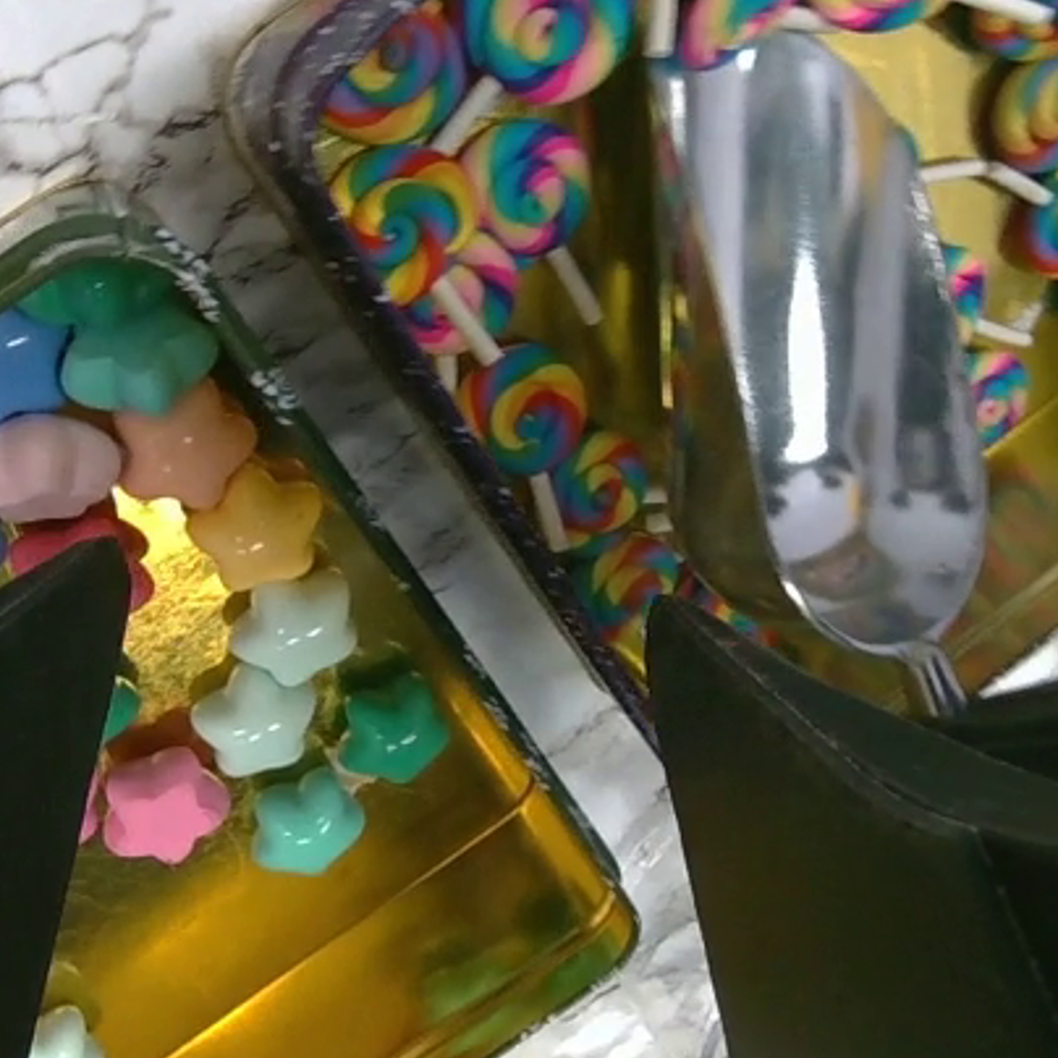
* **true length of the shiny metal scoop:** 9 cm
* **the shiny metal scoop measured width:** 5 cm
